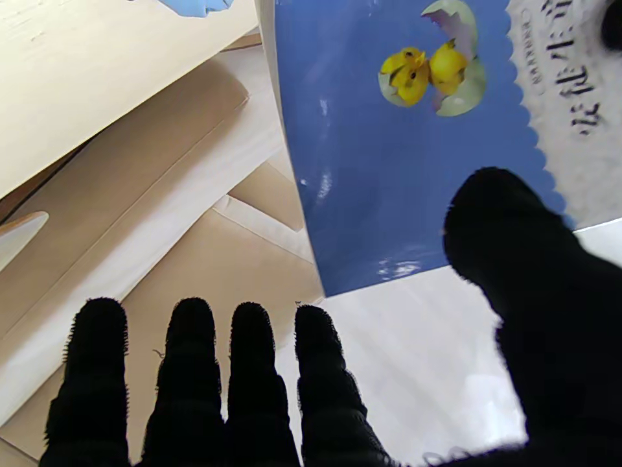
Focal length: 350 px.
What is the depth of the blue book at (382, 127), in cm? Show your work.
True size ~ 10.6 cm
Endpoints: (290, 152), (522, 91)
Size in the image = sqrt((522 - 290)**2 + (152 - 91)**2) = 240 px
Distance from the camera = focal length * true size / size in the image = 350 * 10.6 / 240 = 15.5 cm
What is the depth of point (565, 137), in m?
0.153
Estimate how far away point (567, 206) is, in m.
0.151
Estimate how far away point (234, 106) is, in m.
0.550
